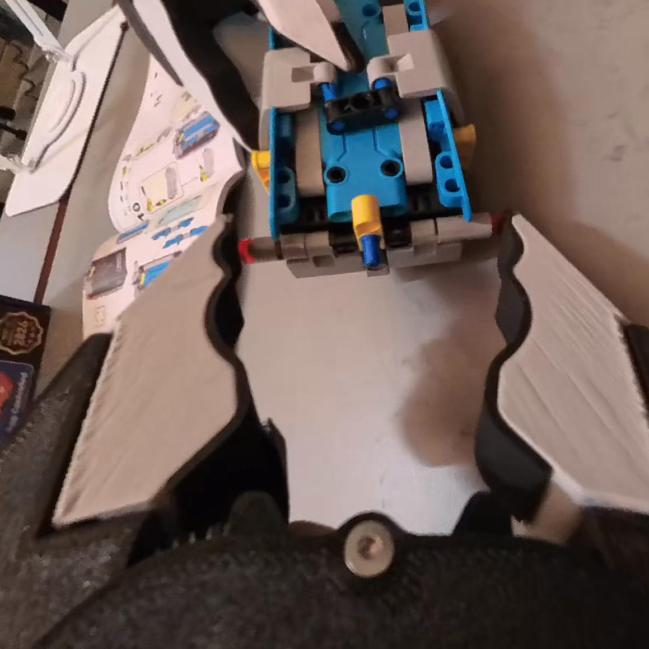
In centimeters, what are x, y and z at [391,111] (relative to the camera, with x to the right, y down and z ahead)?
(2.0, -6.3, 12.2)

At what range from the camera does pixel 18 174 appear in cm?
52.1

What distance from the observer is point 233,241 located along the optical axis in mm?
120

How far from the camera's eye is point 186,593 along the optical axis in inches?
2.16

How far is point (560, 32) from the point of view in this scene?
13.9 cm

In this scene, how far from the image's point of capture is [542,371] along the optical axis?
77 millimetres

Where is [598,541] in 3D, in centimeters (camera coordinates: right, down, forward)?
(3.6, 2.7, 5.9)

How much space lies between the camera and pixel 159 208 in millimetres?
296

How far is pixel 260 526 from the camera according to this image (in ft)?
0.205

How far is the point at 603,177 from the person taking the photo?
0.125 meters

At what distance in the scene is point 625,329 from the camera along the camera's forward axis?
0.083 m
